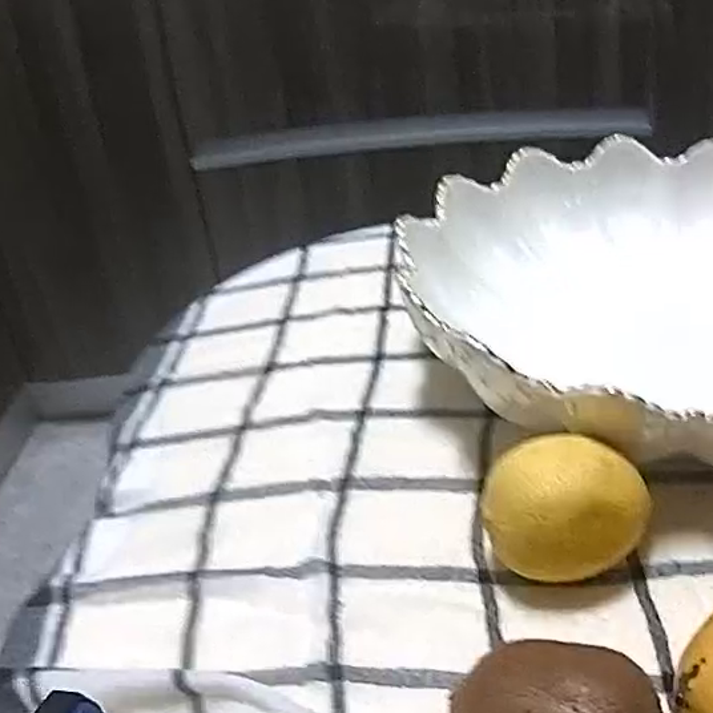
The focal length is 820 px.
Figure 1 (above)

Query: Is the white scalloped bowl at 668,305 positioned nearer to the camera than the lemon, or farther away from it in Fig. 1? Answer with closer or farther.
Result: farther
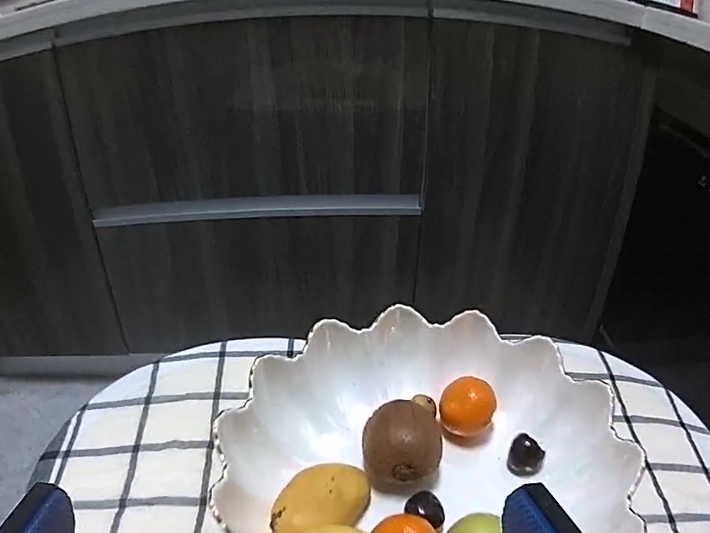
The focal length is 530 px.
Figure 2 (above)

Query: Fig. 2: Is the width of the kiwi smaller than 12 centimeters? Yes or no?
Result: Yes.
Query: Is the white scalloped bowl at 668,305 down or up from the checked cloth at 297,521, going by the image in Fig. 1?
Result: up
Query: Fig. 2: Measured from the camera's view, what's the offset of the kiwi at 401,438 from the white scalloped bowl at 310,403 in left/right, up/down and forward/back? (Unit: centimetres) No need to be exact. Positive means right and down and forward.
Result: [6, 2, -6]
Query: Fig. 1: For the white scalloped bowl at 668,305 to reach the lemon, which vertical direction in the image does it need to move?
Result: down
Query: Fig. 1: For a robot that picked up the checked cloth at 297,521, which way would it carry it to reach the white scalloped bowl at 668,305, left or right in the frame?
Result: right
